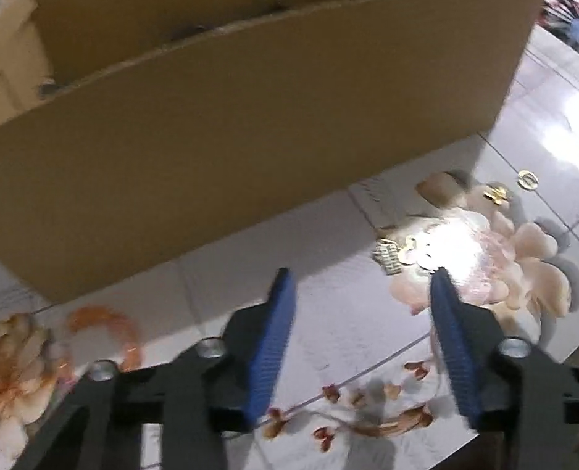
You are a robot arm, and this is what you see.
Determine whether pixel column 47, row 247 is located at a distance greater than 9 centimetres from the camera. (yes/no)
yes

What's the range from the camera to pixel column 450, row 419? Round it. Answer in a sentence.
The distance between the lens and pixel column 450, row 419 is 14 centimetres.

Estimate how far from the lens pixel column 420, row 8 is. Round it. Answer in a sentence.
Relative to the camera, pixel column 420, row 8 sits at a depth of 12 centimetres.

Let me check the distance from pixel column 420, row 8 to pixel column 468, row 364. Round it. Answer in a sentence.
The straight-line distance between pixel column 420, row 8 and pixel column 468, row 364 is 12 centimetres.

